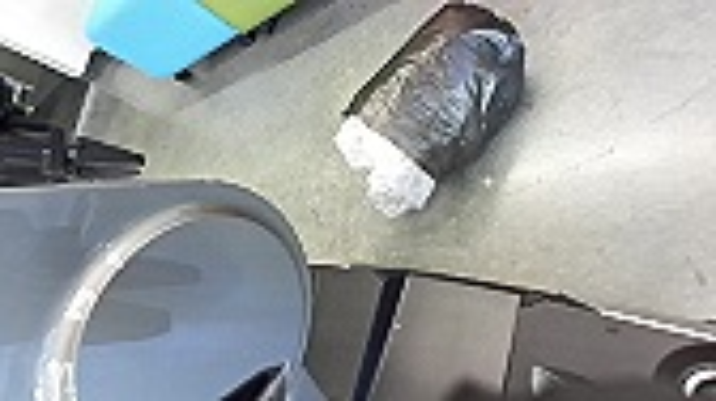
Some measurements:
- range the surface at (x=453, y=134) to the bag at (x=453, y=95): 7 cm.
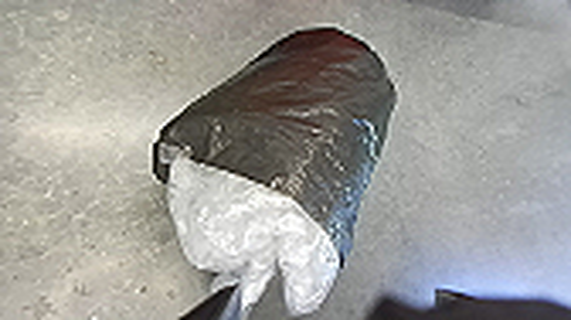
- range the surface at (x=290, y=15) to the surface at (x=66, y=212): 57 cm.
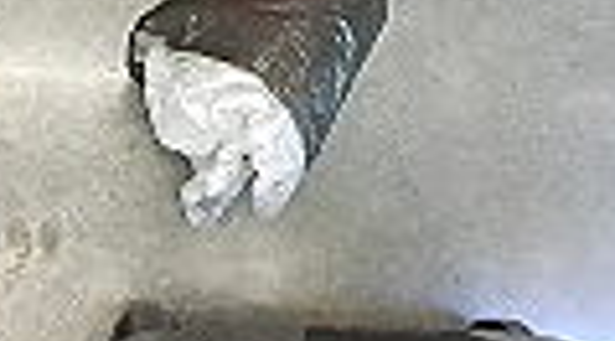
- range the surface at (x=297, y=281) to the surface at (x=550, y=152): 68 cm.
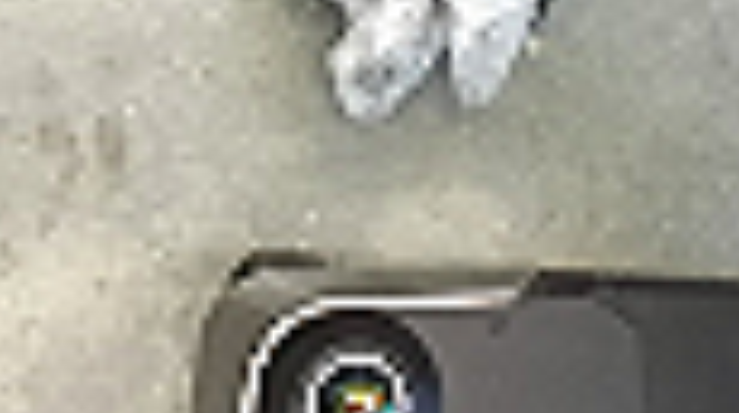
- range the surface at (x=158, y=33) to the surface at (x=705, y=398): 53 cm.
